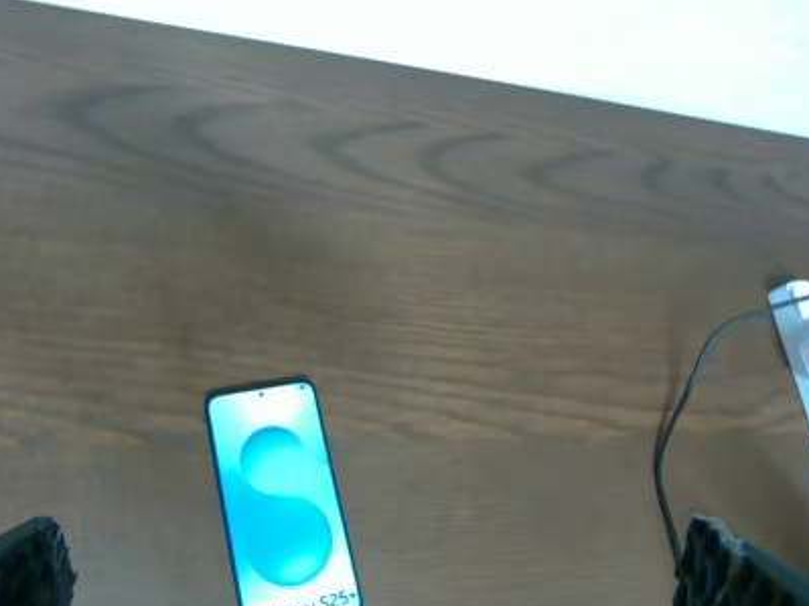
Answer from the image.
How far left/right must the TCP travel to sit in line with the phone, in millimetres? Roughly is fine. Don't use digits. Sixty-five millimetres to the left
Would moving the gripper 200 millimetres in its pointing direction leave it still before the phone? Yes
